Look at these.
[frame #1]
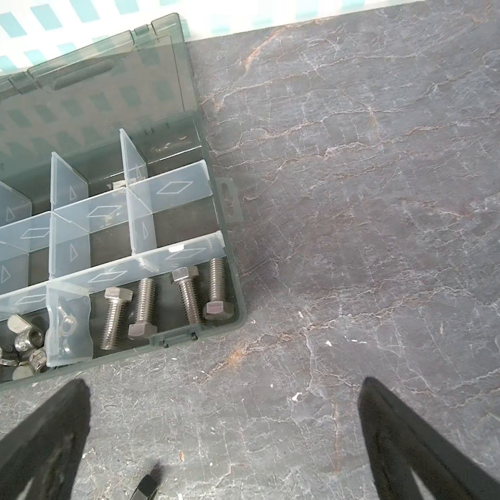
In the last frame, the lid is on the left.
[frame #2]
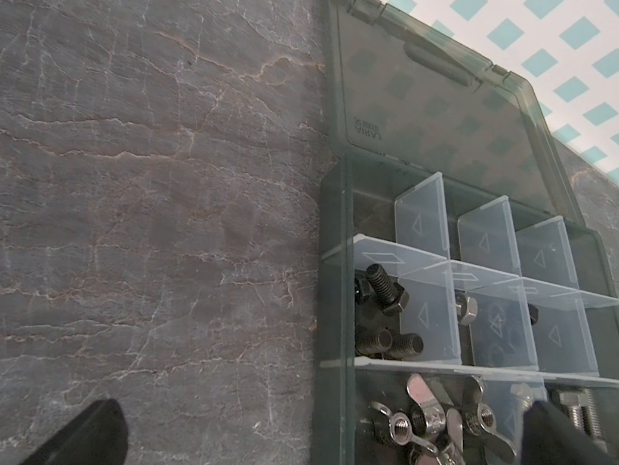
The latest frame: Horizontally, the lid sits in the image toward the right.
